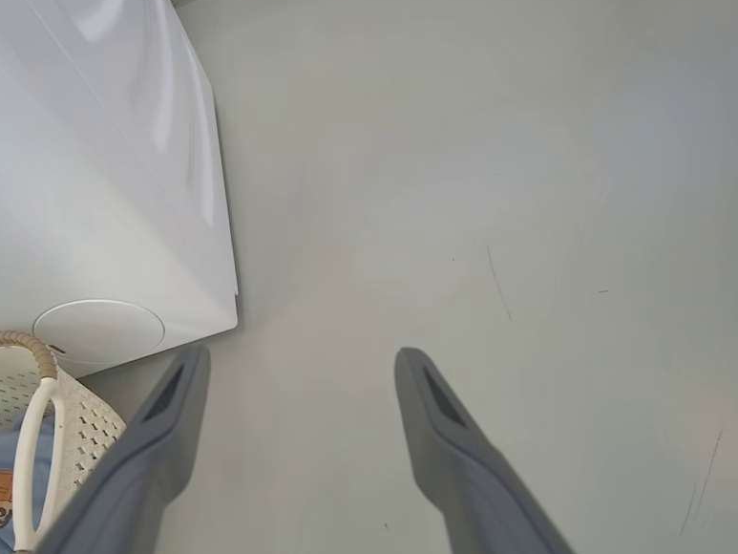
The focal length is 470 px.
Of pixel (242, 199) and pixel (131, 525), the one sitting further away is pixel (242, 199).
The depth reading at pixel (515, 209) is 460 millimeters.
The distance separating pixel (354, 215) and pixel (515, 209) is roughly 150 millimeters.
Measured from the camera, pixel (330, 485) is 352 millimeters away.
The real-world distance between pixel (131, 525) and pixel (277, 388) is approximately 355 millimeters.
